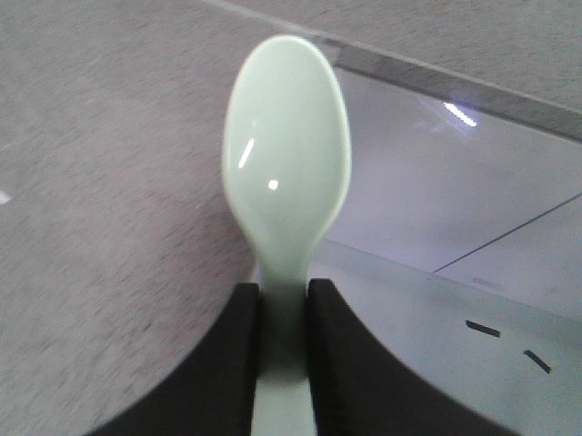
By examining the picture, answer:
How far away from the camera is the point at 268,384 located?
0.361 ft

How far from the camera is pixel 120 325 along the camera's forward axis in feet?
1.178

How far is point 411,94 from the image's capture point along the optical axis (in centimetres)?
47.4

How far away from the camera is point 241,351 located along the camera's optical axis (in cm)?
8.2

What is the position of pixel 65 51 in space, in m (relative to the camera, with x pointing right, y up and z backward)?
(-0.223, 0.152, -0.467)

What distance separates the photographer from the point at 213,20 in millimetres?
503

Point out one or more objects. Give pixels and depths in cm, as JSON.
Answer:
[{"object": "mint-green spoon", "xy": [285, 155], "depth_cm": 12.3}]

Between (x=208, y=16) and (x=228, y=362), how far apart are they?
1.609 ft

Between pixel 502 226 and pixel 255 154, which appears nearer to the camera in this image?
pixel 255 154

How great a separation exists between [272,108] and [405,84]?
382 millimetres

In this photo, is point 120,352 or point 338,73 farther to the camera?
point 338,73

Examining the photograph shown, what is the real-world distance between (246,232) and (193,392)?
0.183 ft

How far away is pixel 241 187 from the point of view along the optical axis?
0.400ft

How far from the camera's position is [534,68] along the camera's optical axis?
519 millimetres

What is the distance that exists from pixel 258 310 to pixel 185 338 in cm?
27.6

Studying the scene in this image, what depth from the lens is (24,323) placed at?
0.352m

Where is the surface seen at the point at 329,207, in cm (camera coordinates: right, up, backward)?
(1.3, -0.3, -12.0)

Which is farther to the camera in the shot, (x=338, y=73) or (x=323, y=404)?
(x=338, y=73)
